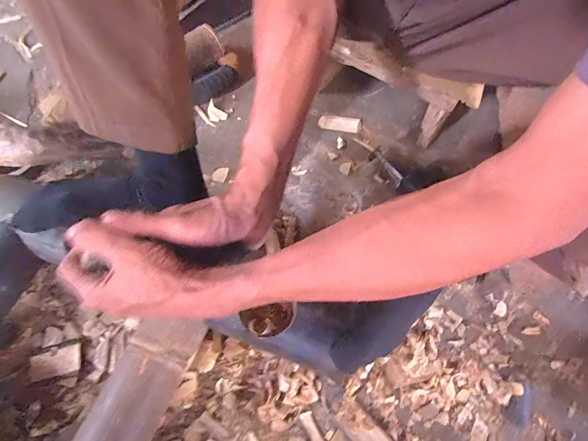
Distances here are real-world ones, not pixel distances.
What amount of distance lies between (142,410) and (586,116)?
16.41 inches

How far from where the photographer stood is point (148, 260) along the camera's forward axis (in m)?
0.271

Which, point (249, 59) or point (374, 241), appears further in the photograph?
point (249, 59)

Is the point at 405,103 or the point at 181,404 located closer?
the point at 181,404

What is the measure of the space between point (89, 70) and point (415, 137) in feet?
1.493

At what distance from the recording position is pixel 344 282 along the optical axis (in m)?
0.230

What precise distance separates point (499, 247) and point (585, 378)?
35.2 centimetres

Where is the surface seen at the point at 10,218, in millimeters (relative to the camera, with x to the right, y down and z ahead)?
(-337, -2, 405)

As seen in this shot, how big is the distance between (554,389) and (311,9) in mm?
487

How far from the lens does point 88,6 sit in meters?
0.292

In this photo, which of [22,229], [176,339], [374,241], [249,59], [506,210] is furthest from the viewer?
[249,59]

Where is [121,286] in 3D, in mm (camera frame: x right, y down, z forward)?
(-136, 52, 270)

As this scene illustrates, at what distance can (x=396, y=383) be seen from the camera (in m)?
0.401

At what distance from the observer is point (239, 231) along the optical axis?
30.6cm

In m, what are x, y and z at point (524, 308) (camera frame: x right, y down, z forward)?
(0.299, 0.114, 0.441)

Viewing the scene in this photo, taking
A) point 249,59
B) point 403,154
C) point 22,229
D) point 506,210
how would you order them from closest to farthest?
point 506,210 < point 22,229 < point 403,154 < point 249,59

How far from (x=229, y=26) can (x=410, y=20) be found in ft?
1.463

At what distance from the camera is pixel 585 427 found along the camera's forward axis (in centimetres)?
37.9

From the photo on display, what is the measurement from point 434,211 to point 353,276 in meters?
0.066

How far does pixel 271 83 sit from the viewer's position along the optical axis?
0.305 meters

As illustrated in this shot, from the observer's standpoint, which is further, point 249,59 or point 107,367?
point 249,59

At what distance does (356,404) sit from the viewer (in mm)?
391

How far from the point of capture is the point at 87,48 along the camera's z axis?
31.2cm
